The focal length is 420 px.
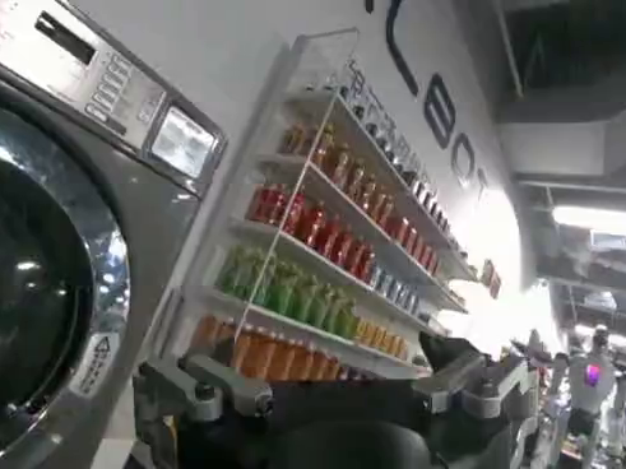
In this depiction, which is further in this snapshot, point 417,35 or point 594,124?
point 594,124

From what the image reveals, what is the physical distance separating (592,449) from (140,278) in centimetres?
384.7

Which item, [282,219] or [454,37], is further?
[454,37]

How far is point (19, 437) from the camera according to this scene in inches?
22.98

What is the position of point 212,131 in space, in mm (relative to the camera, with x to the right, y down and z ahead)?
(-184, -187, 774)

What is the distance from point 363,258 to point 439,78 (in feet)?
5.908

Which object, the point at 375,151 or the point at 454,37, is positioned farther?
the point at 454,37

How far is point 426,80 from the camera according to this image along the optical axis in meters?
3.190

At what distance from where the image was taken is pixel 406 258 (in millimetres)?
2703

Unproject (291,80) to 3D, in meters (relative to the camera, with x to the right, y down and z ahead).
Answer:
(-0.107, -0.751, 2.081)

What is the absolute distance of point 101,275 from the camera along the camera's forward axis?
2.149 ft

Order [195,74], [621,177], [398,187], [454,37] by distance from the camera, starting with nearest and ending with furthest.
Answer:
[195,74] < [398,187] < [454,37] < [621,177]

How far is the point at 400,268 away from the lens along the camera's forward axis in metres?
2.920

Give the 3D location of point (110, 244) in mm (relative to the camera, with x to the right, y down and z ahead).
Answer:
(-319, 15, 660)

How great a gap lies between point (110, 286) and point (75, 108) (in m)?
0.271

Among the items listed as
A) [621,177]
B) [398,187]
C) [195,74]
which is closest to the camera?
[195,74]

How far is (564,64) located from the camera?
4.501m

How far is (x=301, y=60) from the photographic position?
210.4 cm

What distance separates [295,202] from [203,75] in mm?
673

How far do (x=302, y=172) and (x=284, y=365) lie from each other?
968mm

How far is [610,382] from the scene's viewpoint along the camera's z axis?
3254 mm

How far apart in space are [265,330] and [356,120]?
1.091 m

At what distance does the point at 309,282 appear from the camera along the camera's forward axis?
218.9cm
